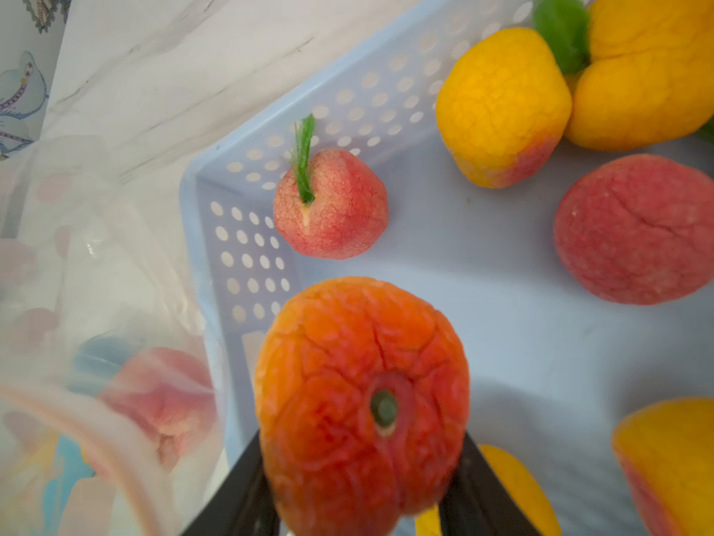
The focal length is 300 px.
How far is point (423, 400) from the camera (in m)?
0.063
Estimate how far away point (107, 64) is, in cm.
34.6
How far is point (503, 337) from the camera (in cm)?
16.7
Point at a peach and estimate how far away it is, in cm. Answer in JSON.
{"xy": [362, 394], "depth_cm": 6.0}
